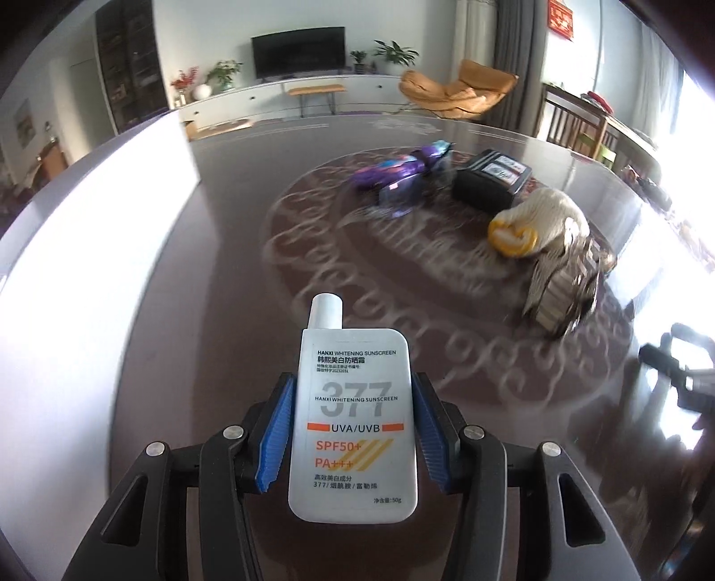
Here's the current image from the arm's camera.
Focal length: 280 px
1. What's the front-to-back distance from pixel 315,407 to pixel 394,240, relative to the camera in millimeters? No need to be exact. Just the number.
95
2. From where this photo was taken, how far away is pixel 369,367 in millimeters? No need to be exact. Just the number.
113
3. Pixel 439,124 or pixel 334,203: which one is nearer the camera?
pixel 334,203
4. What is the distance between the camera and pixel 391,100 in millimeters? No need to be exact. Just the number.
2128
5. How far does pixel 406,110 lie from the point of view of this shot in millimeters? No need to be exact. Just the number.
1877
